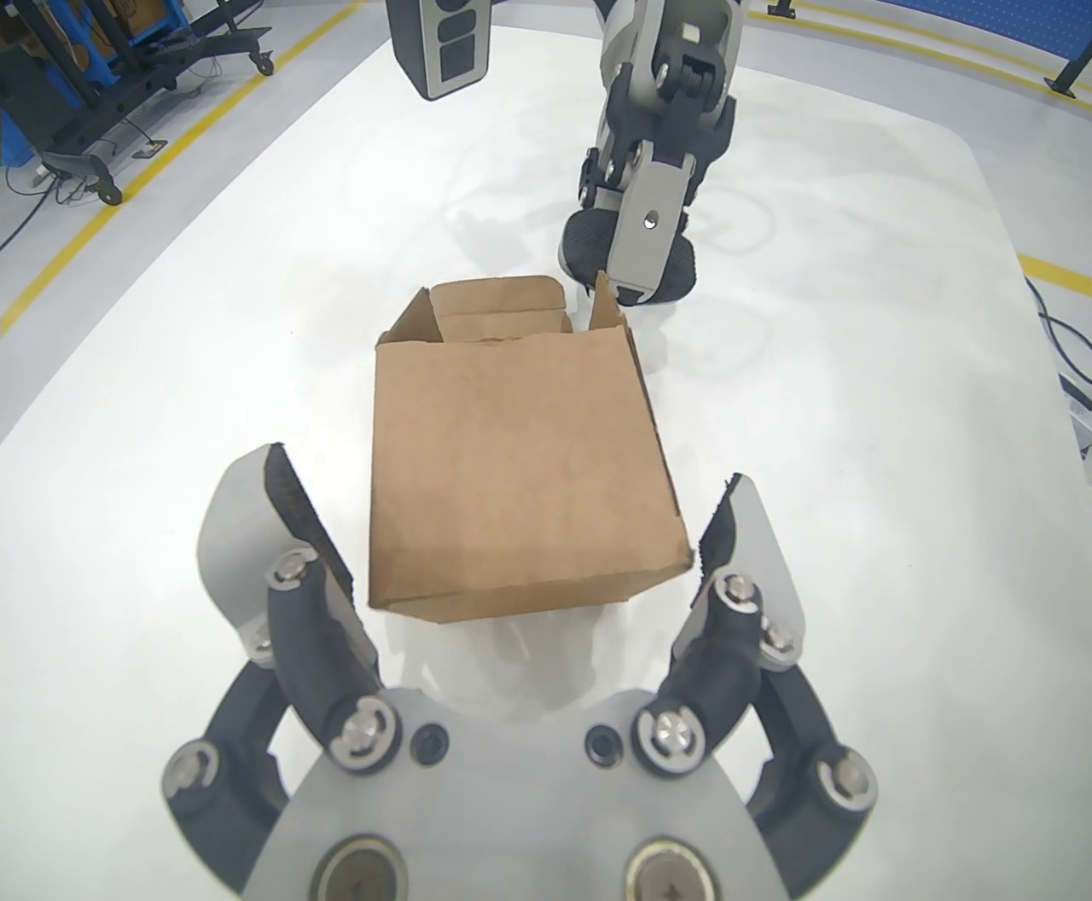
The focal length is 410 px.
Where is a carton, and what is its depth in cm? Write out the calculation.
Position in the image: (521, 483)
Edges: (372, 461), (655, 428)
Size in the image = √((655 - 372)² + (461 - 428)²) = 285 px
Physical size ≈ 8.1 cm
Distance = focal length · physical size / size in the image = 410 · 8.1 / 285 = 11.7 cm
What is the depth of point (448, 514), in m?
0.106
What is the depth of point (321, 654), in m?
0.064
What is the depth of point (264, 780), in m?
0.067
